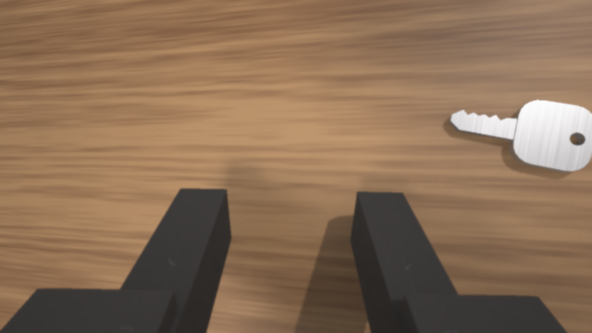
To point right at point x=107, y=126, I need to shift 7.9 centimeters left and 1.1 centimeters up.
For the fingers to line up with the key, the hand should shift 7.5 centimeters right.
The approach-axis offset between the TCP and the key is 0.8 centimeters.
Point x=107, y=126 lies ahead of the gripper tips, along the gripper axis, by 4.6 centimeters.
